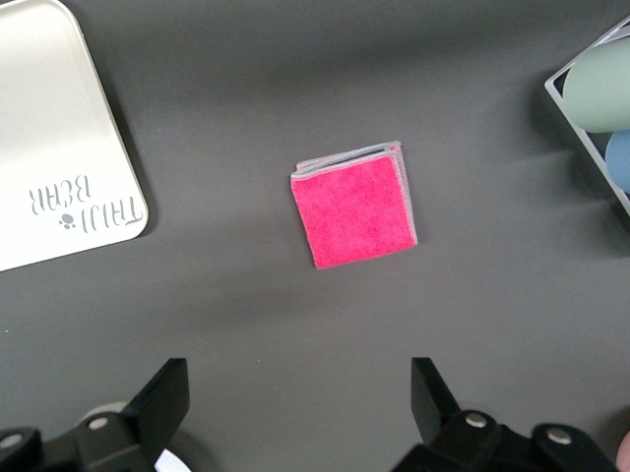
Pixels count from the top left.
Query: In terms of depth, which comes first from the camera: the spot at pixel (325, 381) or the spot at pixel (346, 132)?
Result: The spot at pixel (346, 132)
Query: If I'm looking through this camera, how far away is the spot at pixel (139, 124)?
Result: 16.8 inches
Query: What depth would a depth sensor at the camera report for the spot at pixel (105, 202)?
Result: 17.7 inches
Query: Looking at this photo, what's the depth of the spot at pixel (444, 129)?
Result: 16.2 inches
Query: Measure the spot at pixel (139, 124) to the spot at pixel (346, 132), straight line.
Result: 9.2 inches
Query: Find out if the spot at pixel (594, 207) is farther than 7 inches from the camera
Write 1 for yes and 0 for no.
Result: 1
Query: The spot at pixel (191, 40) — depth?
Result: 15.7 inches
